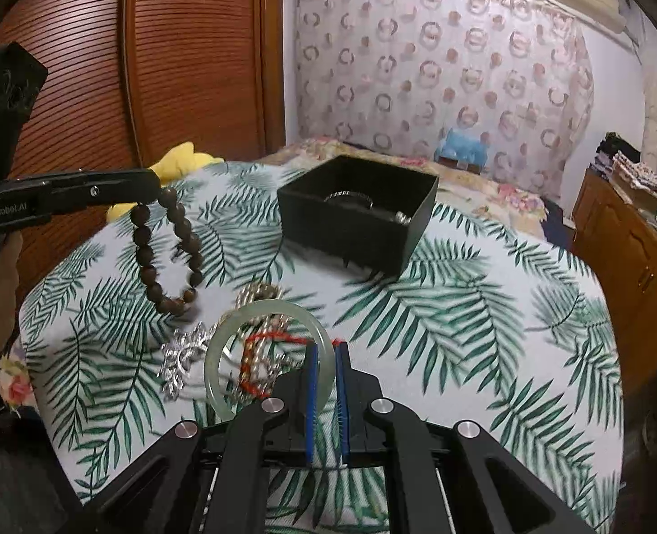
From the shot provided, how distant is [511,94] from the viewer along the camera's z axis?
52.04 inches

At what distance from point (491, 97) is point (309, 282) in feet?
6.702

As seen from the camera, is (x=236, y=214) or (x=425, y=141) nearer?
(x=236, y=214)

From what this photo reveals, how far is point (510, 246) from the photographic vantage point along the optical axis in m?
0.280

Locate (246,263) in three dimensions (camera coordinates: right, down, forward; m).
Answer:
(-0.078, -0.003, 0.259)

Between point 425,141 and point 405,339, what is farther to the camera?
point 425,141

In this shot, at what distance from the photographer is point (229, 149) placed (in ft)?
3.886

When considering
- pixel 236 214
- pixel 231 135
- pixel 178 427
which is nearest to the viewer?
pixel 178 427

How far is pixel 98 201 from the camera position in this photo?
4.16 inches

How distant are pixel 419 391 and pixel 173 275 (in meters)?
0.242

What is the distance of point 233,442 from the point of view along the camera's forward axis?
59mm

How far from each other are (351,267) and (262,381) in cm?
13.1

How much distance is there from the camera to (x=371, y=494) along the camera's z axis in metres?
0.111

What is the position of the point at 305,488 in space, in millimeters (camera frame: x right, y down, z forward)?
(-12, 119, 115)

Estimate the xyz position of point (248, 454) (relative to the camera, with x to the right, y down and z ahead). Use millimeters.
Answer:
(-20, 47, 56)

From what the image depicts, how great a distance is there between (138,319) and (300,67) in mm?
2409

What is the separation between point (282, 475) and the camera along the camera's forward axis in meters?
0.120

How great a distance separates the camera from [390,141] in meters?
1.977

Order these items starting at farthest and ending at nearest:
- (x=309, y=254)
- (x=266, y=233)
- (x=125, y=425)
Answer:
(x=266, y=233)
(x=309, y=254)
(x=125, y=425)

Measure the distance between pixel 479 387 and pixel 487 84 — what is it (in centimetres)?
207.8

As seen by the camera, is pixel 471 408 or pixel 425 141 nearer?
pixel 471 408

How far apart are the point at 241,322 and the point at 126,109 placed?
1040mm

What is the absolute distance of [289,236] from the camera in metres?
0.281
